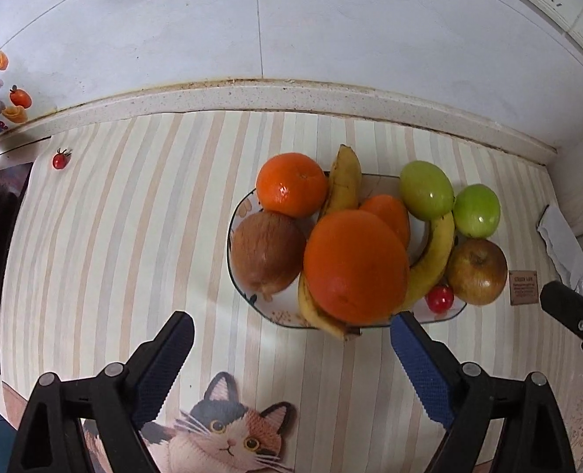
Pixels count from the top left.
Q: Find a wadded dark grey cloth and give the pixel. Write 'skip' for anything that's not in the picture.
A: skip
